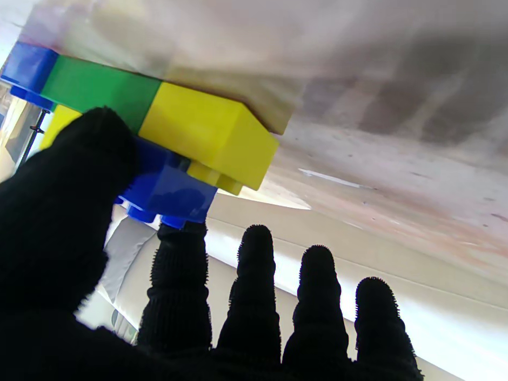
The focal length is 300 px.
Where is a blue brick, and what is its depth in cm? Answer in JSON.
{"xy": [165, 193], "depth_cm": 8.6}
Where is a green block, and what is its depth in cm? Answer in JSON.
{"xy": [86, 85], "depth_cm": 10.8}
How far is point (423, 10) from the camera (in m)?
0.03
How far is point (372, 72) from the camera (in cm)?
4.4
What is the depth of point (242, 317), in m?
0.12
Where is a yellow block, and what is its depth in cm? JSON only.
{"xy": [203, 125], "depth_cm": 7.9}
